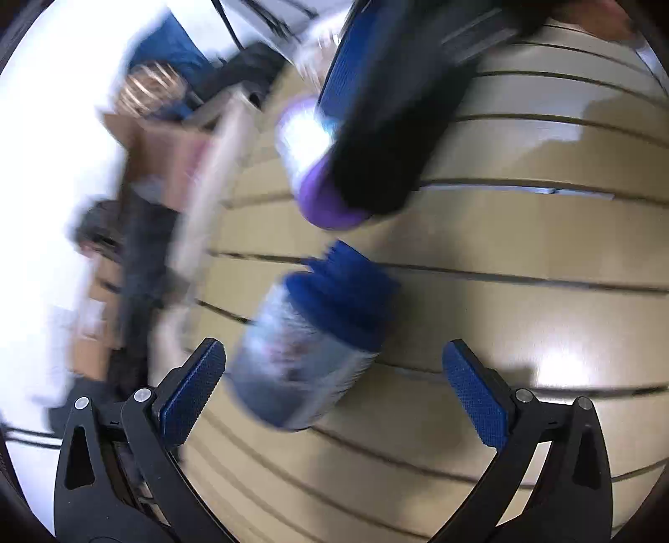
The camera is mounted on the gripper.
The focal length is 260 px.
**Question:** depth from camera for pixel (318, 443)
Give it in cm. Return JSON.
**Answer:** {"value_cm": 14.9}

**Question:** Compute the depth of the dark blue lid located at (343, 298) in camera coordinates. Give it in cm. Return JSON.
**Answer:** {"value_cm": 10.8}

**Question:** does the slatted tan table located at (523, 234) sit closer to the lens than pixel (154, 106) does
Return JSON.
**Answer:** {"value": true}

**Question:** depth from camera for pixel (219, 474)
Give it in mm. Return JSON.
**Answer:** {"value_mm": 194}

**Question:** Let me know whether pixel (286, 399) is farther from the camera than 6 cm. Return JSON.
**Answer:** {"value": true}

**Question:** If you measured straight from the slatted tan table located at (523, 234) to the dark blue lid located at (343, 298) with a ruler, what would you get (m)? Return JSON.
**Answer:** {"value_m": 0.106}

